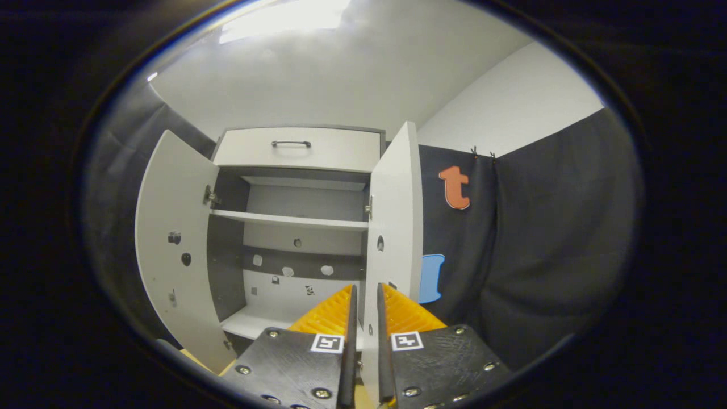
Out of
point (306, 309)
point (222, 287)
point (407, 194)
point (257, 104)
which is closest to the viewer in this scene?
point (407, 194)

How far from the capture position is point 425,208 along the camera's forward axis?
811 millimetres

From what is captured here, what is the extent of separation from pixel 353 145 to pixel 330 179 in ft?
0.430

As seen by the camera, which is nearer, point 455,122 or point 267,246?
point 267,246

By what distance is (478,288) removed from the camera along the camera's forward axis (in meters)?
0.717

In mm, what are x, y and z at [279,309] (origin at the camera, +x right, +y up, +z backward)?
(-357, -481, -595)

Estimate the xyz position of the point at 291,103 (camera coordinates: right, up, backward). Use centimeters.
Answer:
(-80.7, 132.5, -158.1)

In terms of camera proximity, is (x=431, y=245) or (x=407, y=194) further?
(x=431, y=245)

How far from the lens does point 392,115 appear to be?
1.900m

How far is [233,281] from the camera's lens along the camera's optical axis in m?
0.504

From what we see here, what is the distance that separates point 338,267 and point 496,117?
5.169ft

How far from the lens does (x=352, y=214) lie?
0.716 metres

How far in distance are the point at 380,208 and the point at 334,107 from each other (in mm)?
1935

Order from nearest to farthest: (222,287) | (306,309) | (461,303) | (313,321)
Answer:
(313,321)
(222,287)
(306,309)
(461,303)

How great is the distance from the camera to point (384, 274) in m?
0.276

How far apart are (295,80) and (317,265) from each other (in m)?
1.795

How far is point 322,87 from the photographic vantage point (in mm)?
1380

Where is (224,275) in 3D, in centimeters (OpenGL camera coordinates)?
(-48.6, -26.0, -45.3)

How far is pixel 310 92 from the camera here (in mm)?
1438

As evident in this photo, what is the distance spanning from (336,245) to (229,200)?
45.0cm

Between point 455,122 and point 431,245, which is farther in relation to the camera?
point 455,122

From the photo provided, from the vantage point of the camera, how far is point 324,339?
0.065 m

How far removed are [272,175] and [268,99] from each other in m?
1.733
